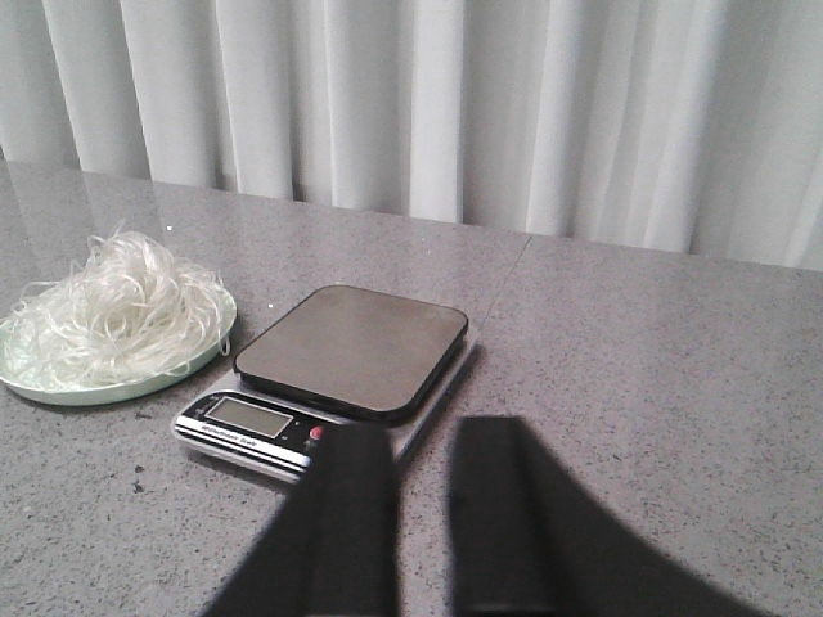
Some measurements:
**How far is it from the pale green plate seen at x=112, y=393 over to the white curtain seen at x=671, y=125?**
That's roughly 577 millimetres.

